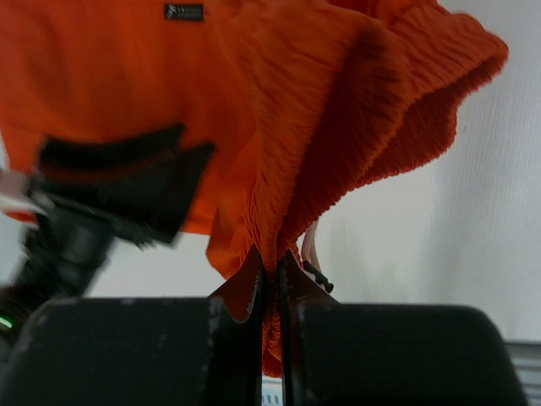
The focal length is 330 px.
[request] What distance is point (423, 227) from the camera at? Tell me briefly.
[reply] About 37.9 cm.
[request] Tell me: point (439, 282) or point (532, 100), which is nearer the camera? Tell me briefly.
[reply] Point (532, 100) is closer.
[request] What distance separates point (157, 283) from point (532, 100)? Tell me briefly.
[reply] About 52.2 cm apart.
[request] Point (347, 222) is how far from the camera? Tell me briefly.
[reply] 39.0 cm or so.
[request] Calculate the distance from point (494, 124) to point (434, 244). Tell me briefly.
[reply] My estimate is 15.1 cm.
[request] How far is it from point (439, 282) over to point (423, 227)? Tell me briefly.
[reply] Best guess: 9.0 cm.
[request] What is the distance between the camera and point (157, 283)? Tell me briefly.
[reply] Looks like 48.2 cm.
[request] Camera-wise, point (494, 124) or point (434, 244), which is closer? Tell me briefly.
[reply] Looks like point (494, 124).
